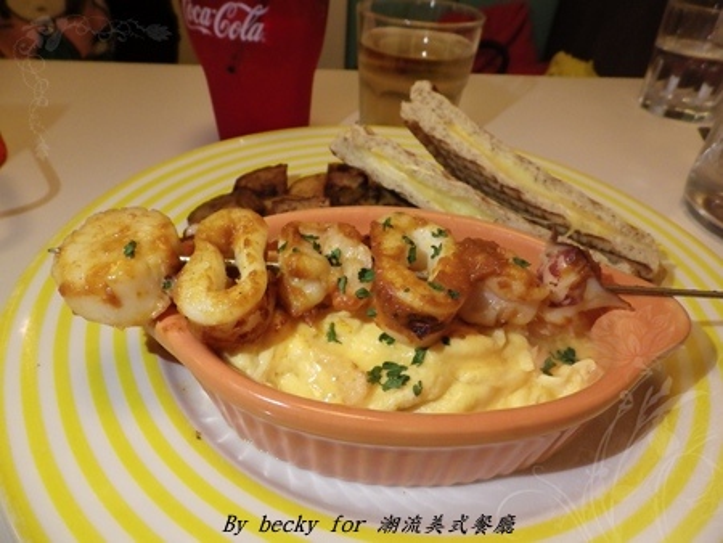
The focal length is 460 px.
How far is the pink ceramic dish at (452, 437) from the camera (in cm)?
17.6
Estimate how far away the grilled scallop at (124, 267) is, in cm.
15.3
